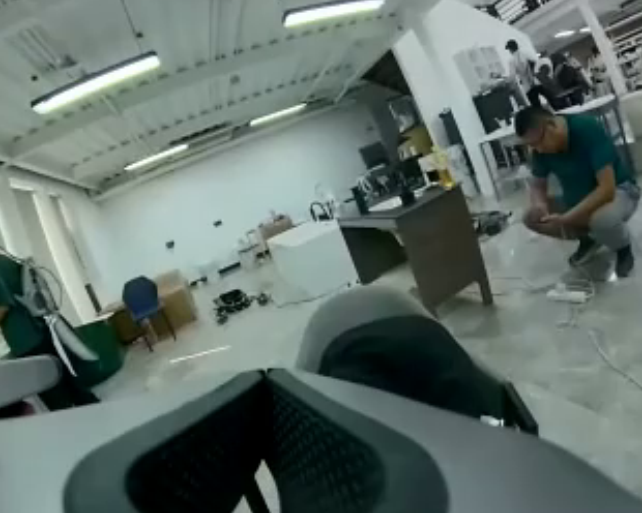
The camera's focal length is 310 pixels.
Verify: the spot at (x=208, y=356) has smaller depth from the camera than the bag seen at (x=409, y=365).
No
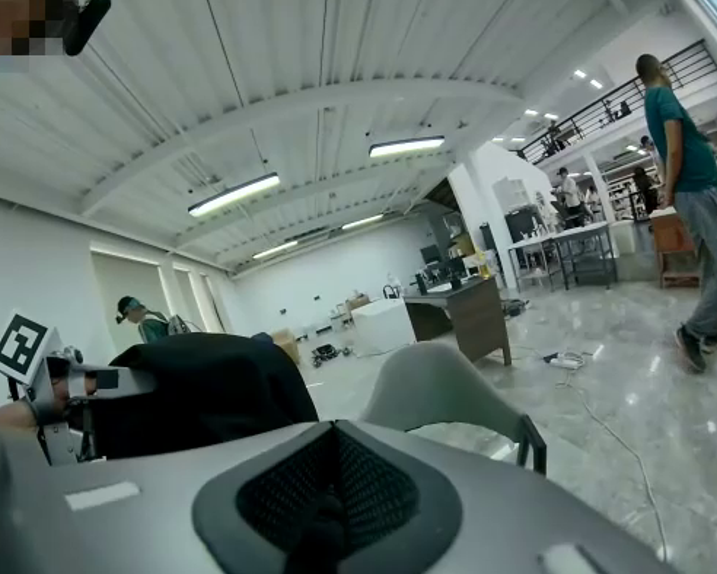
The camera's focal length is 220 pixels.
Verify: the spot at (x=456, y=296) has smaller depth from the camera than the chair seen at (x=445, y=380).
No
